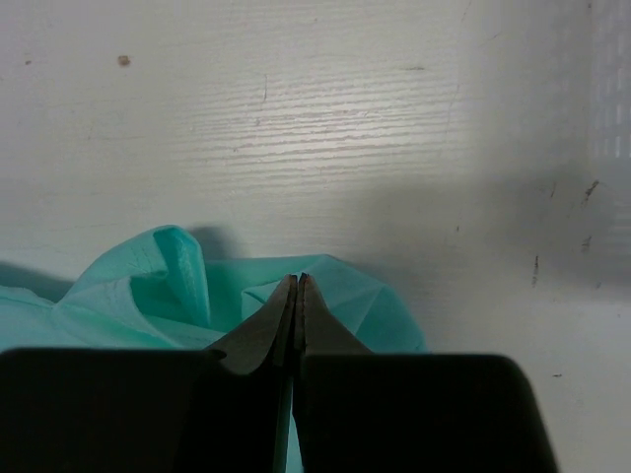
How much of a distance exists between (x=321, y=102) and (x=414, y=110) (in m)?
0.04

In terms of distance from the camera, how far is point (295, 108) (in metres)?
0.19

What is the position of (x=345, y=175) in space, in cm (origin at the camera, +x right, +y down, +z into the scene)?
(1.4, -3.2, 18.8)

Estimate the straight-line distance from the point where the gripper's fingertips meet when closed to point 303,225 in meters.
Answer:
0.05

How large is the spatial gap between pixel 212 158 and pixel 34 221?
0.378 feet

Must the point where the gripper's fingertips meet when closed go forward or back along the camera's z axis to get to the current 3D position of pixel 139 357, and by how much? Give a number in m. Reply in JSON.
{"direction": "back", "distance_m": 0.116}

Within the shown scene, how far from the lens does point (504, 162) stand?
17.6 centimetres

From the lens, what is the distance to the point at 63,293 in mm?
224

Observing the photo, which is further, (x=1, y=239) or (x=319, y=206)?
(x=1, y=239)

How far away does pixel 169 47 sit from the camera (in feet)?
0.62

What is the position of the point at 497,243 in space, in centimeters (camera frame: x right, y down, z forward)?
(8.6, 0.1, 18.3)

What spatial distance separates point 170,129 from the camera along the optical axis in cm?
19.7

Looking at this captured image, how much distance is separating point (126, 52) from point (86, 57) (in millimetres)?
23

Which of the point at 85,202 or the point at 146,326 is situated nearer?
the point at 146,326

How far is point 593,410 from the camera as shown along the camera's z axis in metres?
0.19

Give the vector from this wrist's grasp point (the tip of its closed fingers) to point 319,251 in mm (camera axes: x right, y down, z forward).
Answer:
(8, -12, 47)

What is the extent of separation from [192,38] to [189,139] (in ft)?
0.16

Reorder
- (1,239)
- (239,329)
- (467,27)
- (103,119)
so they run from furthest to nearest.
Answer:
(1,239) → (103,119) → (467,27) → (239,329)

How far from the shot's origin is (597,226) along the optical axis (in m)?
0.17

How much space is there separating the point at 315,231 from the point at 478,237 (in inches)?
3.09

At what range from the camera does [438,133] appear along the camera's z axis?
7.01 inches

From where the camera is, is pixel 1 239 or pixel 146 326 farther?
pixel 1 239

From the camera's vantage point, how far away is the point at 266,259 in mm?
202

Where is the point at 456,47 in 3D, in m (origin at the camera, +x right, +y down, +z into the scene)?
(0.063, -0.087, 0.170)

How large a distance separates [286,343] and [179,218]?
139 mm

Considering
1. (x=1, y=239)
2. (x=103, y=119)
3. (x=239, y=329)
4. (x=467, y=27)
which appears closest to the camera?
(x=239, y=329)

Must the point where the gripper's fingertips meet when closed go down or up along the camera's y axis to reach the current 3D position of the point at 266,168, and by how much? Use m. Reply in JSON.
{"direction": "up", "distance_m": 0.054}
